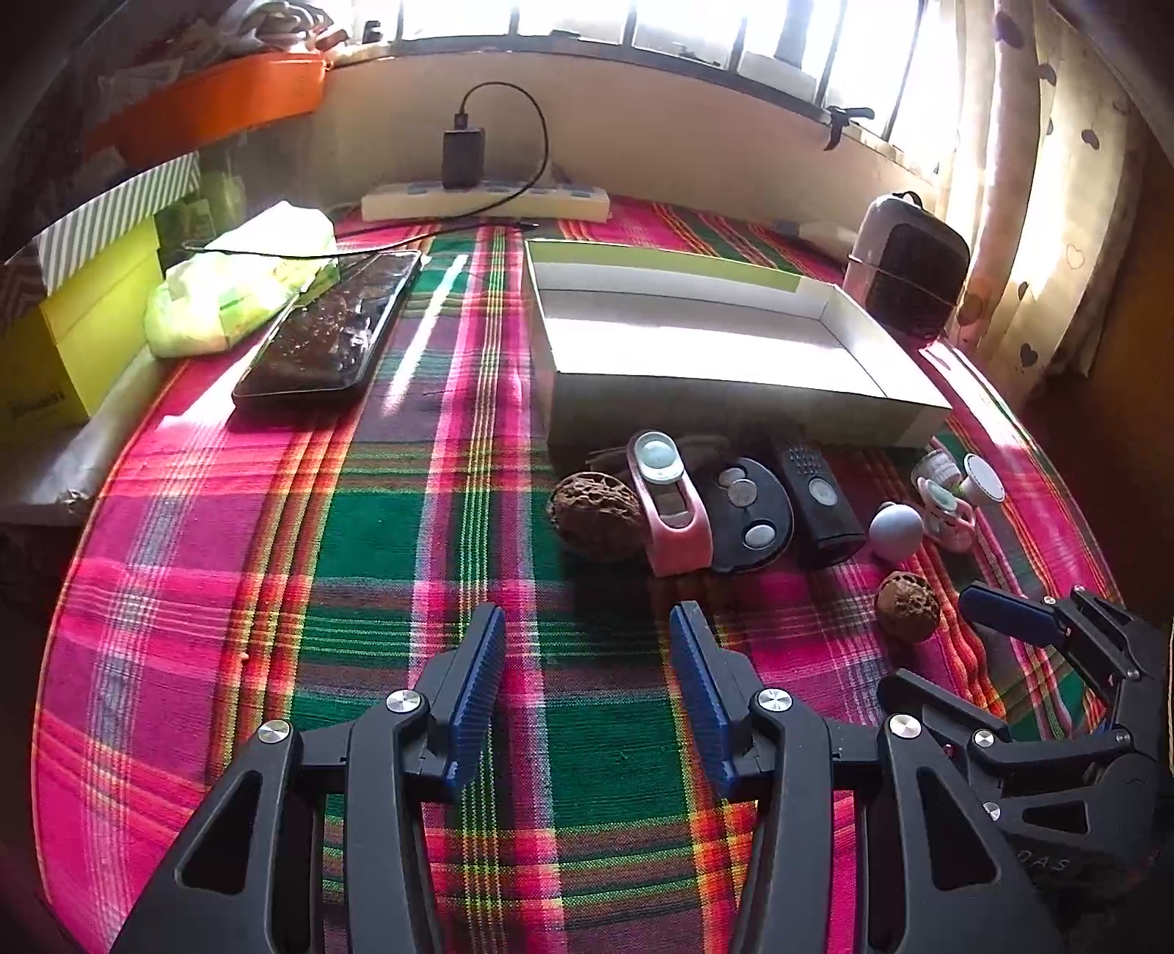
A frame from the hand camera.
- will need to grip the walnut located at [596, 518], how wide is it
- Around 1.0 inches.
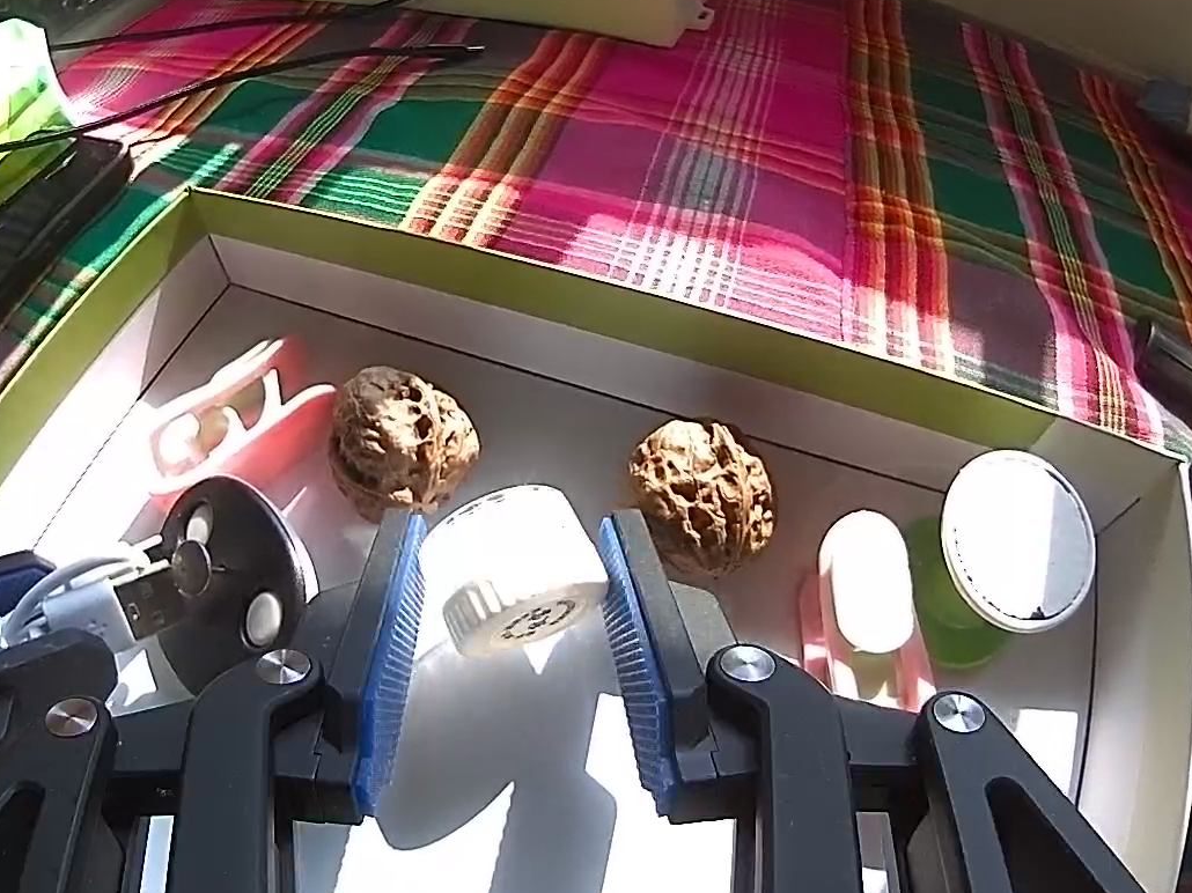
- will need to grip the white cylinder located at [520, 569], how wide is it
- Around 1.0 inches.
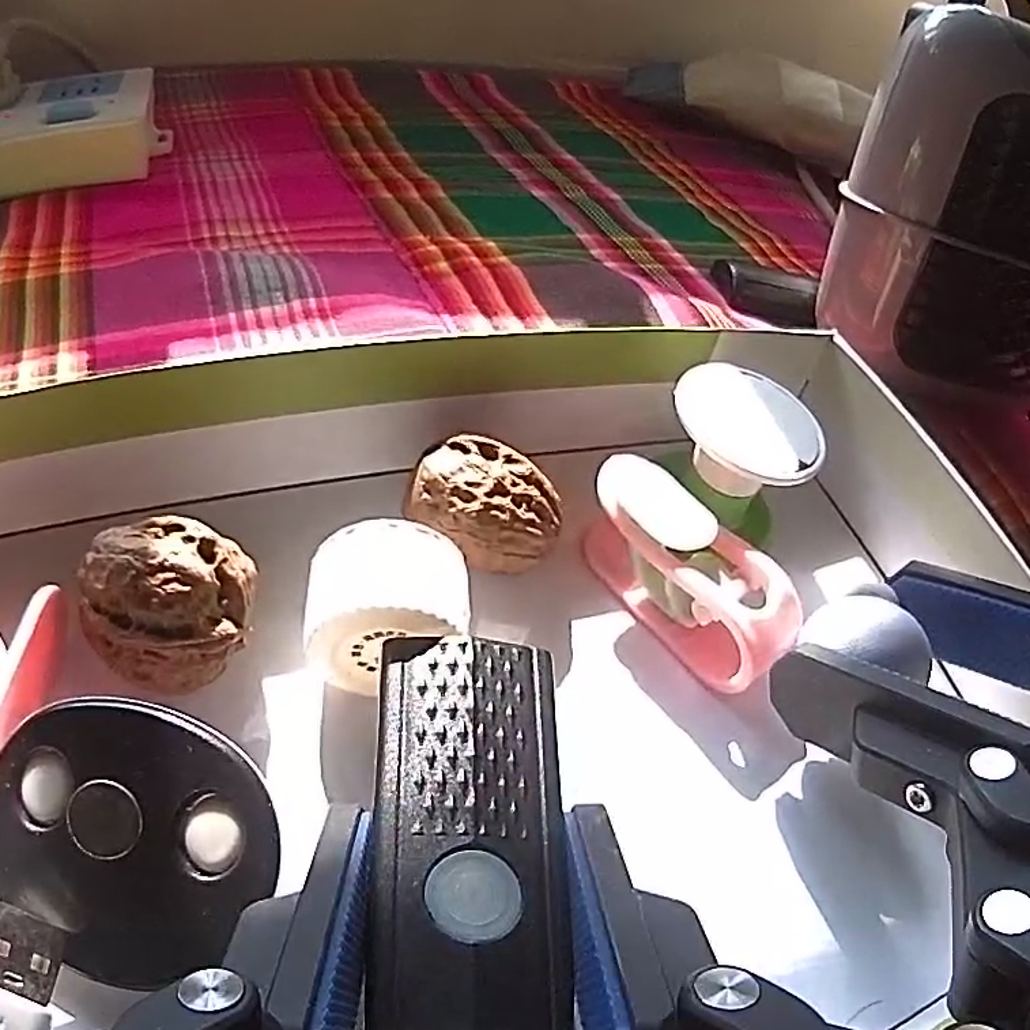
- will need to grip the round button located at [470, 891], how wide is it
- Around 0.5 inches.
